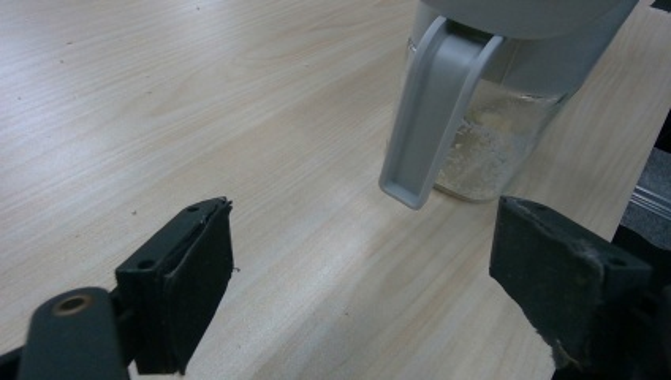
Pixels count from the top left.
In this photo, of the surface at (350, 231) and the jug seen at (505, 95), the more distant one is the surface at (350, 231).
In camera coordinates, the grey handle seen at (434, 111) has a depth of 122 millimetres.
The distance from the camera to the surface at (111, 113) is 206 millimetres.
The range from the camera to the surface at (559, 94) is 131 millimetres.
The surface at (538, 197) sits 186 millimetres from the camera.
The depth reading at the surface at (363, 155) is 198 millimetres.
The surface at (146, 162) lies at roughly 182 millimetres from the camera.
